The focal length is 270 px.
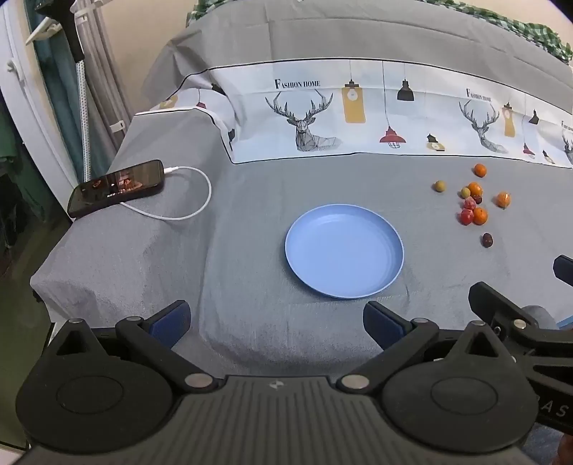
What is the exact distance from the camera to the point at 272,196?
564 millimetres

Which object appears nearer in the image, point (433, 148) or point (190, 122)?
point (190, 122)

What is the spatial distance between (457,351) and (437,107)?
2.784 feet

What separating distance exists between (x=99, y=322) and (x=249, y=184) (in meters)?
0.441

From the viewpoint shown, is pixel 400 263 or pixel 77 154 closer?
pixel 400 263

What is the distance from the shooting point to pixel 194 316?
363 millimetres

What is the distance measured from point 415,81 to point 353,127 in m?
0.257

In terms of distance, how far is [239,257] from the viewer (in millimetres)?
462

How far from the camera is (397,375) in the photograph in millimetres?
59

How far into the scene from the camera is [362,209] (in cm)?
48.0

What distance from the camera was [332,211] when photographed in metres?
0.492

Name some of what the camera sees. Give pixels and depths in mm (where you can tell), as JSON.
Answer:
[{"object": "light blue plate", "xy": [345, 250], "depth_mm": 447}, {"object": "dark plum", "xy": [487, 240], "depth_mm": 411}, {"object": "deer-print cloth", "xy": [358, 118], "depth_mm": 682}, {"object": "white charging cable", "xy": [188, 216]}, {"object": "phone", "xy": [116, 188], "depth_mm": 339}]

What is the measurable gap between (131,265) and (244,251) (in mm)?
220

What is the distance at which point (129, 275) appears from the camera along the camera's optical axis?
0.273m

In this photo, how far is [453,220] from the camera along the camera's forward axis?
472 mm

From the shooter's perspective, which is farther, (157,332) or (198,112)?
(198,112)

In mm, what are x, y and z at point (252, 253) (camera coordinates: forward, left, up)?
(466, 47, -25)

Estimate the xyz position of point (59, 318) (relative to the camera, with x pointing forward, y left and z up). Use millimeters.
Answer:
(271, 314, -115)
